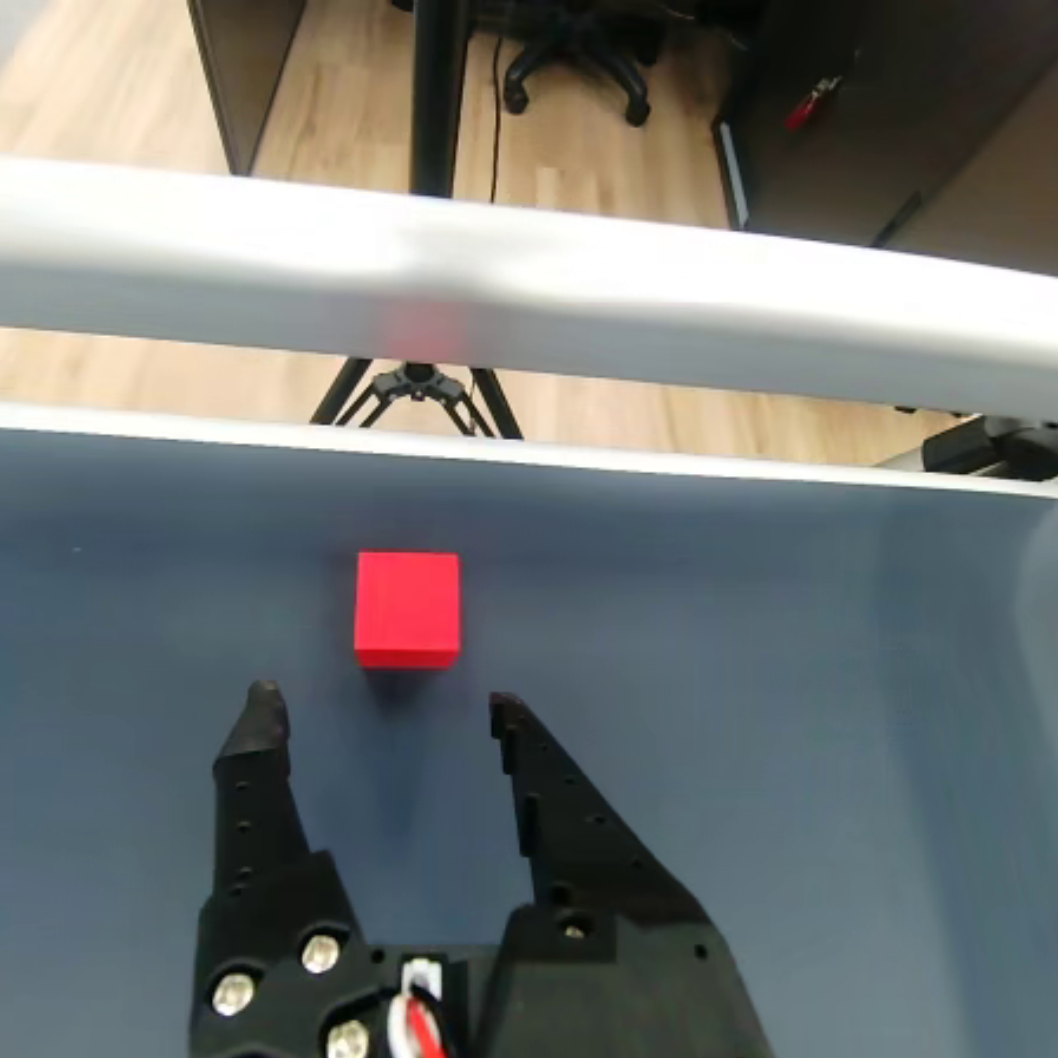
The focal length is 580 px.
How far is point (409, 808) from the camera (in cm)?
18.9
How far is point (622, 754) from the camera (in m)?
0.199
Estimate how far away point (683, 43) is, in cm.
163.1
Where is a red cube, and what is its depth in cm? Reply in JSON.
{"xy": [407, 627], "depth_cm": 17.2}
